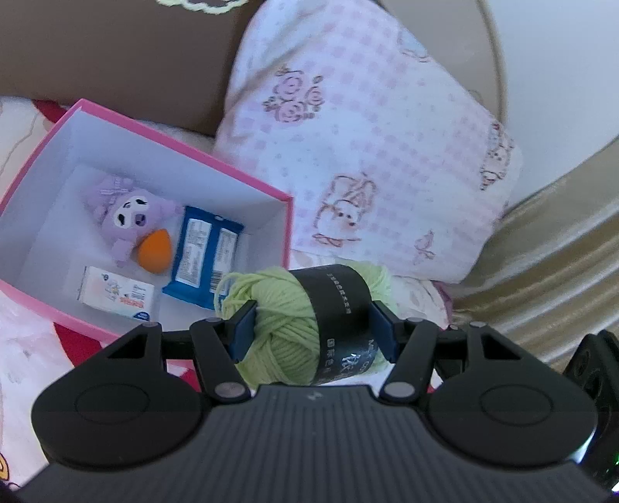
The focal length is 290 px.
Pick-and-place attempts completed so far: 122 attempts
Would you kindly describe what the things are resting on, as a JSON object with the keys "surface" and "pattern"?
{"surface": "bed with a fabric cover", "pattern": "pale with red printed areas"}
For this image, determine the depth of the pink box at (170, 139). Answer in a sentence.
The pink box at (170, 139) lies at roughly 26.7 cm from the camera.
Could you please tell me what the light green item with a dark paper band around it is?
It is a skein of light green yarn.
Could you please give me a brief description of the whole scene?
A black gripper is holding a skein of light green yarn above a bed. To the left is an open pink-edged box containing a purple plush toy, an orange rounded object, a blue packet and a small white carton. A pale pillow with pink checks and printed drawings lies behind it.
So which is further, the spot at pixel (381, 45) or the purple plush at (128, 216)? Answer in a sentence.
Checking the spot at pixel (381, 45) against the purple plush at (128, 216), the farther from the camera turns out to be the spot at pixel (381, 45).
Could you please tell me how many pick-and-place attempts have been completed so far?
122 attempts
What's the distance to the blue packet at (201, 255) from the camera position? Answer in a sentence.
Seen from the camera, the blue packet at (201, 255) lies at a depth of 32.9 cm.
